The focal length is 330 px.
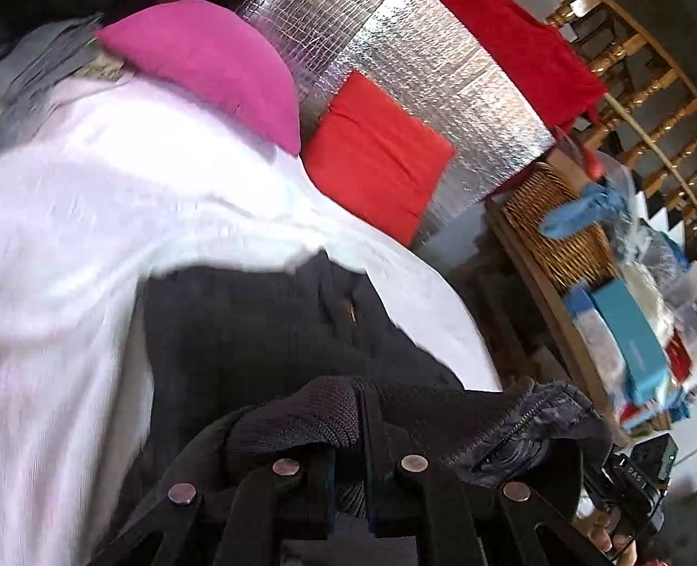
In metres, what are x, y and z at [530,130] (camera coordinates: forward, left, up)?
(0.876, -0.577, 0.499)

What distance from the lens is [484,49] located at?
72.6 centimetres

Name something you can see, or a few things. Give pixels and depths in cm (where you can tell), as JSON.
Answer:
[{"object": "wicker basket", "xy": [568, 256], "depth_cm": 76.2}, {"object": "dark navy jacket", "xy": [257, 333]}, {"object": "pink cushion", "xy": [214, 62], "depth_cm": 39.2}, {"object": "red cushion", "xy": [377, 154], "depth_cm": 82.2}, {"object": "white bed", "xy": [19, 278]}]

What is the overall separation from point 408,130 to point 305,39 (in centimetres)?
38.7

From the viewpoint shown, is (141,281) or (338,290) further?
(338,290)

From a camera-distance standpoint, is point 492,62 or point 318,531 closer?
point 318,531

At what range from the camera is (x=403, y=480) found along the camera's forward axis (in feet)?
0.225

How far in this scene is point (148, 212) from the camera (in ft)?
1.125

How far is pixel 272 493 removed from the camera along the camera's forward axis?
62 millimetres

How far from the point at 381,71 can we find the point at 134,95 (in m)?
0.662

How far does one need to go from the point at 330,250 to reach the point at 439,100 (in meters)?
0.635

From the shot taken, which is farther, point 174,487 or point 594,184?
point 594,184

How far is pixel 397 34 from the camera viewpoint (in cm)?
71.7

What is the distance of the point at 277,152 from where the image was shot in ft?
1.758

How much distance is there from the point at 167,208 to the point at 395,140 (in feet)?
2.183

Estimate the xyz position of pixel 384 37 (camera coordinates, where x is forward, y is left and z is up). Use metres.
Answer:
(0.724, -0.099, 0.670)

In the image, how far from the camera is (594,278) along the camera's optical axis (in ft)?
2.462

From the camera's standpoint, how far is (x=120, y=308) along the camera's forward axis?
0.243 metres
